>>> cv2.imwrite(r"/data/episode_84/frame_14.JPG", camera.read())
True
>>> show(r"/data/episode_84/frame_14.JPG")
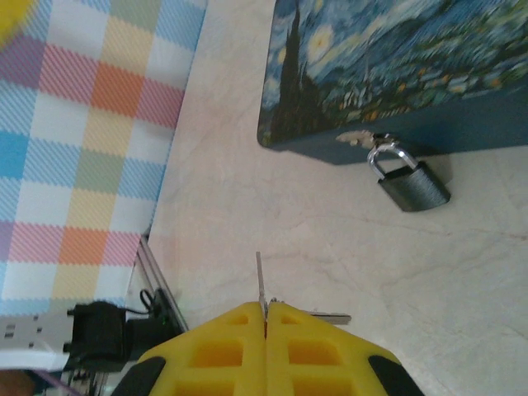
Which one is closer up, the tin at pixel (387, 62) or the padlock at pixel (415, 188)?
the tin
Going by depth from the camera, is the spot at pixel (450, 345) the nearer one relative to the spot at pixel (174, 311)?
yes
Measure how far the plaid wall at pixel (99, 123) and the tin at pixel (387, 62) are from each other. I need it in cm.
about 64.3 cm
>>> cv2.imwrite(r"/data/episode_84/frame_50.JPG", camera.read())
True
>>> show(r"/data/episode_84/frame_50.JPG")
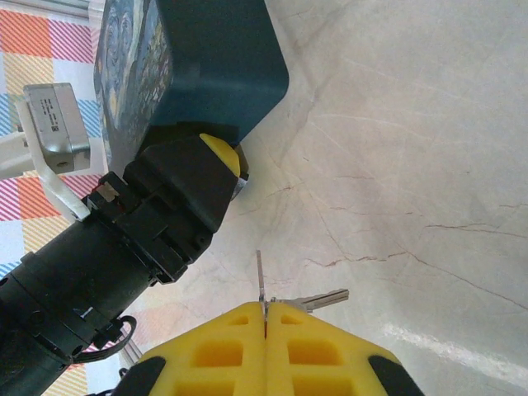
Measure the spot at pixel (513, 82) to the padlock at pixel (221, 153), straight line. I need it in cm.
about 14.2 cm
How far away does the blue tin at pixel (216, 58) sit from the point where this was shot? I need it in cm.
about 16.8 cm
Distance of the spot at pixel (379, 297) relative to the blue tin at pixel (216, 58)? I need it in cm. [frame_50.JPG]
about 14.6 cm
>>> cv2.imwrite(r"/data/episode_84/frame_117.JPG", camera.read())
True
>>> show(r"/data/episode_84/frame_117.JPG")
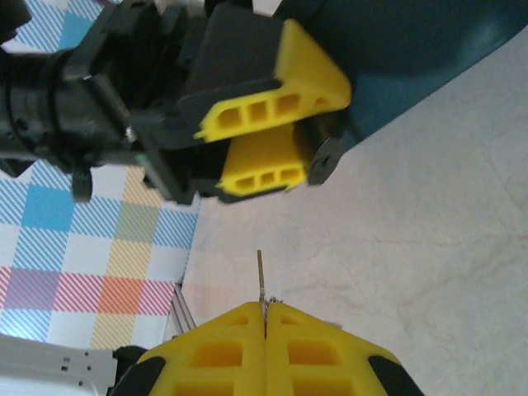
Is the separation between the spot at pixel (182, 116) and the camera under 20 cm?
yes
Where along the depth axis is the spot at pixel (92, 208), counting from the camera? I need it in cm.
about 69.3 cm
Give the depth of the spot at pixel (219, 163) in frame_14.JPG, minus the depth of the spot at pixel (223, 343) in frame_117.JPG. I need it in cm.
40.2 cm
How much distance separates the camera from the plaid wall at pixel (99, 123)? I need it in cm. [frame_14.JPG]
about 65.8 cm
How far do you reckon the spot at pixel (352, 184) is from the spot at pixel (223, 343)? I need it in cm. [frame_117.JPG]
about 22.9 cm
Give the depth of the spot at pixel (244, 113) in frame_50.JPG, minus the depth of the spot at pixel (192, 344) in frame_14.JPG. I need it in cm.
12.9 cm
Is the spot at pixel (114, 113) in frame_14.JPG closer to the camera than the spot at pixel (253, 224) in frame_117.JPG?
no
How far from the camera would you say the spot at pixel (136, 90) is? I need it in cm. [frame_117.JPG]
about 12.8 cm
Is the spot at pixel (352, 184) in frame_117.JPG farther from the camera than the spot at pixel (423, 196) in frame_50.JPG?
yes
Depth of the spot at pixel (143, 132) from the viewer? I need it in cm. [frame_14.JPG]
about 70.4 cm
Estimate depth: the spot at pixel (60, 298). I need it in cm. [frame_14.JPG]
about 72.7 cm
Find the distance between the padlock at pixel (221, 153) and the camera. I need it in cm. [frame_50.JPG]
about 19.8 cm
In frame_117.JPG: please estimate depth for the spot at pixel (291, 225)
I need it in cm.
about 35.6 cm
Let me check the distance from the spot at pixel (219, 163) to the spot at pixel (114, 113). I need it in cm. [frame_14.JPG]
about 33.2 cm
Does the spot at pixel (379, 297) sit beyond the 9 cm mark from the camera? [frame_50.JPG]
yes
